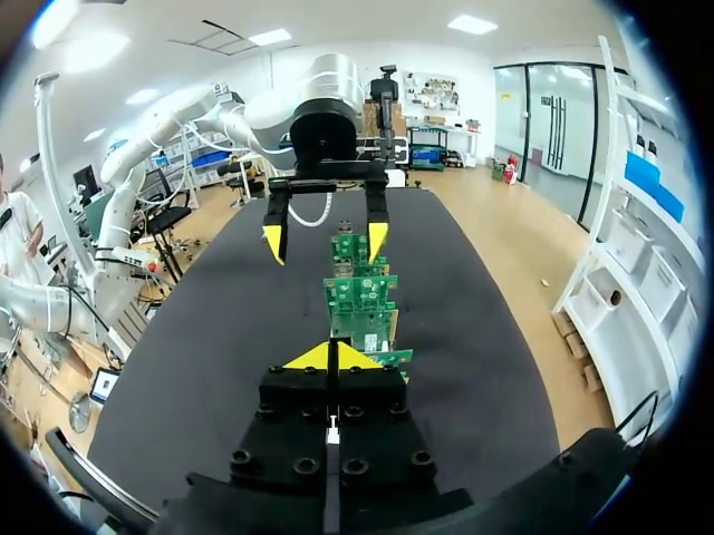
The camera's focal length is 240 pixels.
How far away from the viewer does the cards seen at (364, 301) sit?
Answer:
It's about 215 millimetres away.
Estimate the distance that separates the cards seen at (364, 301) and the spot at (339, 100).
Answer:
About 203 millimetres apart.
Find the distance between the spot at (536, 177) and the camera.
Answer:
I'd estimate 2764 millimetres.
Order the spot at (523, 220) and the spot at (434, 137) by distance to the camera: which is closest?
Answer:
Should be the spot at (523, 220).
